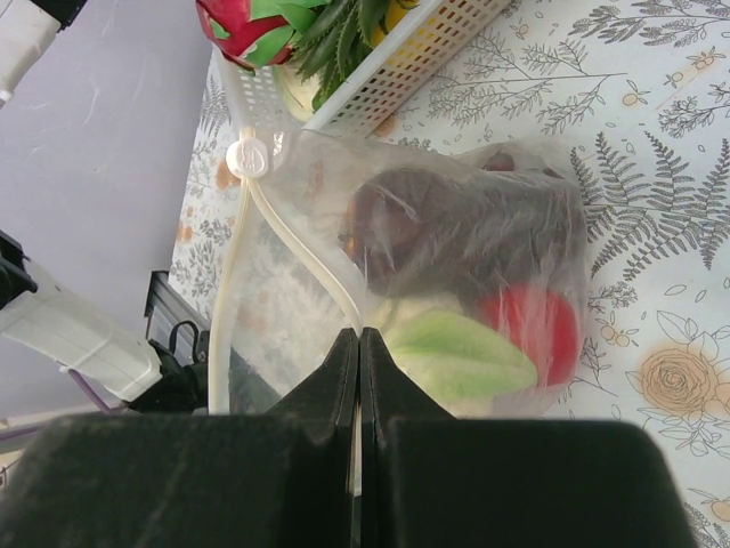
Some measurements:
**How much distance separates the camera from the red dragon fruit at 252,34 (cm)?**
Around 35.9 cm.

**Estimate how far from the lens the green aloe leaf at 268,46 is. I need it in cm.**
Around 36.5 cm.

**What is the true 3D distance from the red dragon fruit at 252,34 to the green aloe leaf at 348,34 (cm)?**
Around 9.8 cm.

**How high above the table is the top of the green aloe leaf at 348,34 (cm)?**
Around 13.2 cm.

